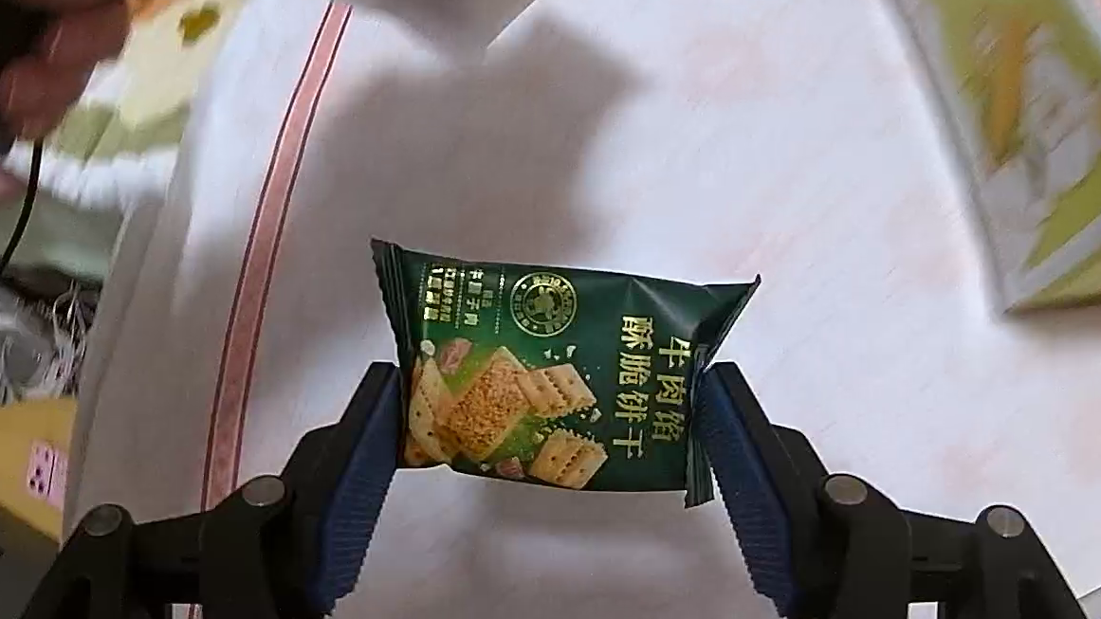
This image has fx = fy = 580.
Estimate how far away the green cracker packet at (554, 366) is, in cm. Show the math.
True span ≈ 4.5 cm
Endpoints: (543, 484), (565, 268)
Apparent span = √((565 − 543)² + (484 − 268)²) = 217 px
Distance from the camera = focal length × true span ÷ apparent span = 580 × 4.5 ÷ 217 = 12.0 cm
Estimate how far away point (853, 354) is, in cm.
20.5
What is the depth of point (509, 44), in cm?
28.9
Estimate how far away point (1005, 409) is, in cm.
18.5
